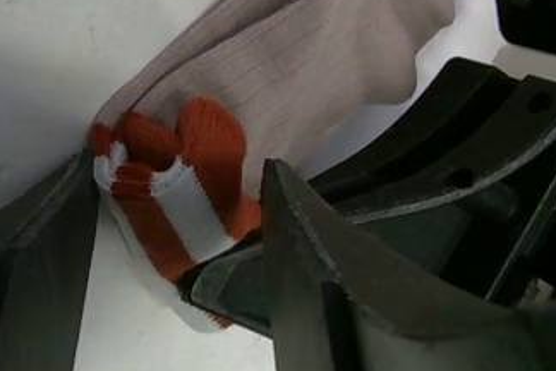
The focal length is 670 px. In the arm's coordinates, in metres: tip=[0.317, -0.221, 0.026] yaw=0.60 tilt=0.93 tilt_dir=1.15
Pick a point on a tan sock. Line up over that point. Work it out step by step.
Tan sock: at (318, 35)
Going straight down, the gripper lands at: (170, 167)
Error right in the image ≈ 0.065 m
Error up in the image ≈ 0.012 m
Image right, in the arm's axes = (cos(yaw), sin(yaw)) = (cos(0.60), sin(0.60)) = (0.825, 0.565)
Image up, in the arm's axes = (-sin(yaw), cos(yaw)) = (-0.565, 0.825)
Move = error right × image right + error up × image up = 0.065 × (0.825, 0.565) + 0.012 × (-0.565, 0.825) = (0.047, 0.047) m
New position = tip + move = (0.317, -0.221) + (0.047, 0.047) = (0.364, -0.174) m
Distance to move = √(0.047² + 0.047²) = 0.066 m
Lined up before the move (within 0.02 m)? 0.066 ≥ 0.02, so no
